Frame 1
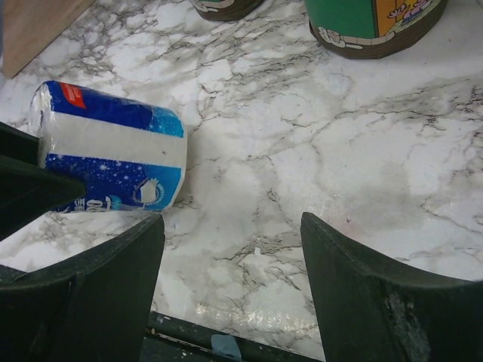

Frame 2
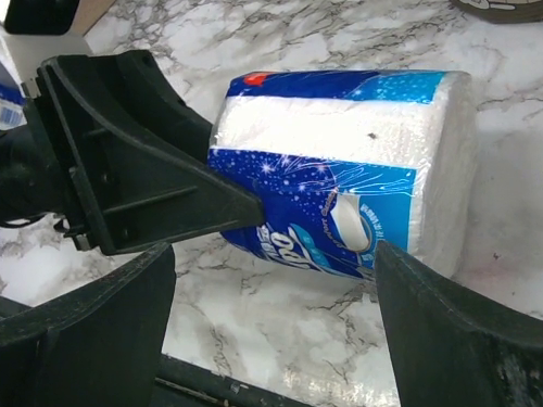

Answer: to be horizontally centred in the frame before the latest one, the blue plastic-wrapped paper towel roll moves right.
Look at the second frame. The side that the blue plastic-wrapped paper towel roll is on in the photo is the right.
